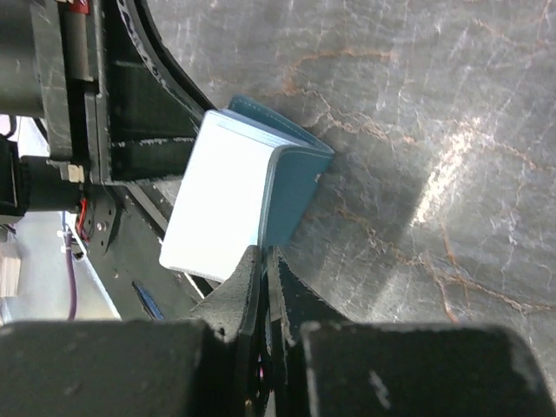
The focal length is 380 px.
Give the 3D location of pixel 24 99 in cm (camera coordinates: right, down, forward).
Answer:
(-11.8, -5.1, 17.1)

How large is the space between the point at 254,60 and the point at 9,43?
139 millimetres

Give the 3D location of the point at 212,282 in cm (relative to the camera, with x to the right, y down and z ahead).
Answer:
(-5.3, 6.0, 30.2)

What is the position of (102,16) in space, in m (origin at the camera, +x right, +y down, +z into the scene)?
(-0.072, -0.078, 0.151)

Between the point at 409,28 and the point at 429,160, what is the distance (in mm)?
64

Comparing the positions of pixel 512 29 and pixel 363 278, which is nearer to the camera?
pixel 512 29

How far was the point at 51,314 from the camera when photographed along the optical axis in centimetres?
55.0

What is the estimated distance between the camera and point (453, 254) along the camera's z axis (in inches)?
6.69

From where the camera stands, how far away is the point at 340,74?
207mm

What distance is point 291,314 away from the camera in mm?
80

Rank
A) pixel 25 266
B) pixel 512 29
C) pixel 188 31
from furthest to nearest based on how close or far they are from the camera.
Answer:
pixel 25 266 > pixel 188 31 > pixel 512 29

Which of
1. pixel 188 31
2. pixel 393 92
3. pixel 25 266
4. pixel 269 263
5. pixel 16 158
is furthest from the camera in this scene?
pixel 25 266

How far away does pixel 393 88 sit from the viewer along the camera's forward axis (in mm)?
186

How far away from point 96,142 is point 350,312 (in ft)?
0.517

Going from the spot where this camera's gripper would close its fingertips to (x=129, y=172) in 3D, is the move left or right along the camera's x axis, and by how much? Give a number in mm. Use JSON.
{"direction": "left", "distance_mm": 75}

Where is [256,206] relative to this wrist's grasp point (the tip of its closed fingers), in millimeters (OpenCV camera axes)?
(-5, -19, 20)

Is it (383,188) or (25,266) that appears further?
(25,266)

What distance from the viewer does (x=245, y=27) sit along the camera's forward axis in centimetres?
25.6

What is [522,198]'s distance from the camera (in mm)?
152

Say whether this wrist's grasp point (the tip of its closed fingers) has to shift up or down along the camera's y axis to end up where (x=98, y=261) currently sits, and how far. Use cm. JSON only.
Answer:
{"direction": "down", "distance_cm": 4.3}

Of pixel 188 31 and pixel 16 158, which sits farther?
pixel 16 158

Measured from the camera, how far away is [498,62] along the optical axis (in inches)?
6.15

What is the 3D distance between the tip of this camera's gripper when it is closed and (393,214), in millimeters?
75

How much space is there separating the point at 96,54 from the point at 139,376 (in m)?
0.166

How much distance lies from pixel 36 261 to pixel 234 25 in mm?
539

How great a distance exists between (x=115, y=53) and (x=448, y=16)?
0.492 feet

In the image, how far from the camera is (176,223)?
0.176m
